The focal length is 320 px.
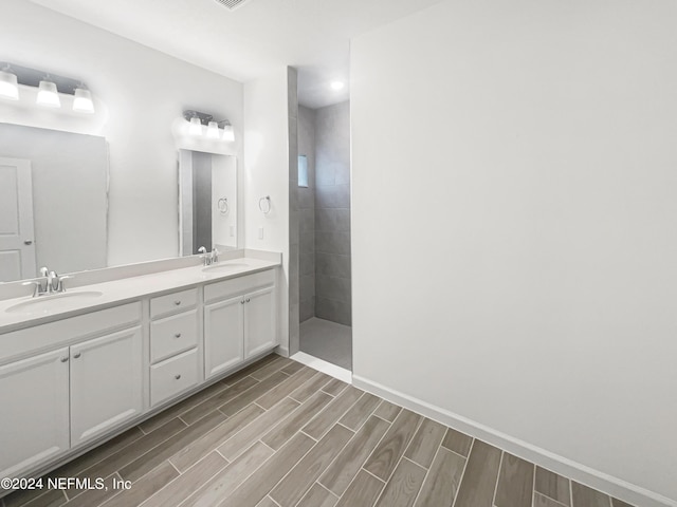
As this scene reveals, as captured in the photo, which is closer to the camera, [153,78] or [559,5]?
[559,5]

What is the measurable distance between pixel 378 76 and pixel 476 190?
3.41ft

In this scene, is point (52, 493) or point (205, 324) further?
point (205, 324)

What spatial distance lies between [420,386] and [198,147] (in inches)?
103

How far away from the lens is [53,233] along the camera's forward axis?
2002 millimetres

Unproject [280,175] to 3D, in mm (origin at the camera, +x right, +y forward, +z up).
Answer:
(-522, 2883, 703)

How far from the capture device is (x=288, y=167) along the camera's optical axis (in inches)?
111

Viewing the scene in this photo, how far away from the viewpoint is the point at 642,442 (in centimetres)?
146

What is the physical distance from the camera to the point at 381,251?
2.24 metres

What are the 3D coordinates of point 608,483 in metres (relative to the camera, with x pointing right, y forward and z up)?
(1.30, 1.54, -1.11)

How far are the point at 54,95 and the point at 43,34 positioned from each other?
0.37 metres

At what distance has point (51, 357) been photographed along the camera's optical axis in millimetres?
1578

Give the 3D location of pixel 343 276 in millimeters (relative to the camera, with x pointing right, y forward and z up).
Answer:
(57, 3836, -274)

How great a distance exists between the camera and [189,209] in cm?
275

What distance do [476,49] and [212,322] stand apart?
2.45 m

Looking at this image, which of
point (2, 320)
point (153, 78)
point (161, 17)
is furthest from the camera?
point (153, 78)

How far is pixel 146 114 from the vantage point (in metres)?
2.43

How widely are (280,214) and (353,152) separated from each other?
0.95 m

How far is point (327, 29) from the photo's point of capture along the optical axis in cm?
216

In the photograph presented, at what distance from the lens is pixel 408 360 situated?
218 centimetres

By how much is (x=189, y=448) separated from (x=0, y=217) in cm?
170

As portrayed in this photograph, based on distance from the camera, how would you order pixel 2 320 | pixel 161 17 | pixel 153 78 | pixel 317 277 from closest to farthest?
pixel 2 320
pixel 161 17
pixel 153 78
pixel 317 277

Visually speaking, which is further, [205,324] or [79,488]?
[205,324]
